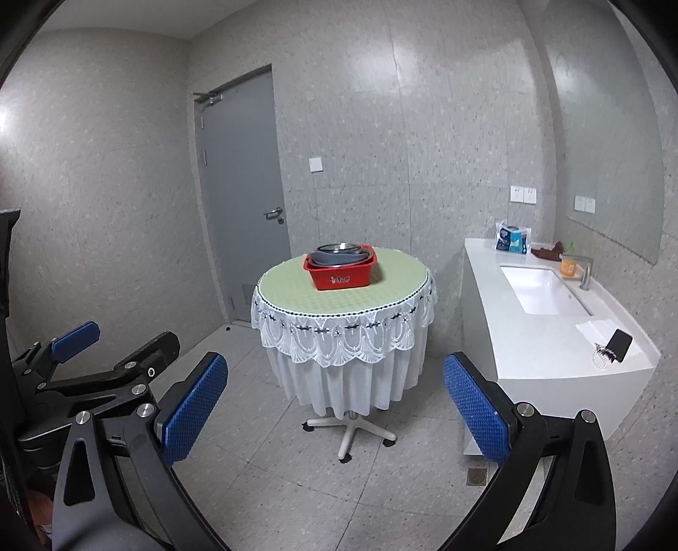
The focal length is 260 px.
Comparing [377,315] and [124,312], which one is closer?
[377,315]

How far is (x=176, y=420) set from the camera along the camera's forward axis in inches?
2.73

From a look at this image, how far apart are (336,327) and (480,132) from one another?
1.26m

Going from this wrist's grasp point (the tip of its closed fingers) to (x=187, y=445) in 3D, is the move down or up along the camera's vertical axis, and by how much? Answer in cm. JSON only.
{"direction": "down", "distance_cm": 2.4}

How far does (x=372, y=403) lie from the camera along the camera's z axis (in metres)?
0.75

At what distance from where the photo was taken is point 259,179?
1.72 m

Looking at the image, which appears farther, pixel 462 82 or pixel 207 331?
pixel 207 331

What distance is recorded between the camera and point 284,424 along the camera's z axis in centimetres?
125.9

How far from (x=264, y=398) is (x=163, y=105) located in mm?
2354

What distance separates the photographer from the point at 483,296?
757mm

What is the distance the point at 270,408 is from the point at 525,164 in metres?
1.98

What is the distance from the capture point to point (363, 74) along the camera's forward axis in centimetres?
116.2

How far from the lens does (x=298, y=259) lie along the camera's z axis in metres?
1.06

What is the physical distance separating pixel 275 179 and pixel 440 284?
127.4cm

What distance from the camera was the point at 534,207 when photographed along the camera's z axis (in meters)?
1.08

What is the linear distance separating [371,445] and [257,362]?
104.5 centimetres

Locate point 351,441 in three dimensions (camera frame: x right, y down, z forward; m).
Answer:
(0.086, 0.783, 1.103)

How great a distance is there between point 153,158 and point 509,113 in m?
2.38

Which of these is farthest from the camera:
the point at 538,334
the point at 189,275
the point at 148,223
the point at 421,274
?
the point at 189,275

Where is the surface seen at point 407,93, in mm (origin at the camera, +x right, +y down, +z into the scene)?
(403, -1031, 1127)

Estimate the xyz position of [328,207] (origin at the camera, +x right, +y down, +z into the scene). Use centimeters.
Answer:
(-3.5, -45.4, 158.1)

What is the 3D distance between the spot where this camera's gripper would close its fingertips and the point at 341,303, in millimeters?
547

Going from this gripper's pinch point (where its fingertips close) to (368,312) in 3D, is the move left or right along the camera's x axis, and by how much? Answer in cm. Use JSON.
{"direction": "right", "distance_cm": 8.1}

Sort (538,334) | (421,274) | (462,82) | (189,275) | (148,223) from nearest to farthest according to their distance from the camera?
(538,334)
(421,274)
(462,82)
(148,223)
(189,275)

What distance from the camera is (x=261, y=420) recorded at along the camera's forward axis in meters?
1.29

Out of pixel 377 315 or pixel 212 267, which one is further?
pixel 212 267

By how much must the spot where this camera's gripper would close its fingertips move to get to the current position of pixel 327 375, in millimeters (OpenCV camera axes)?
(-19, 225, 564)
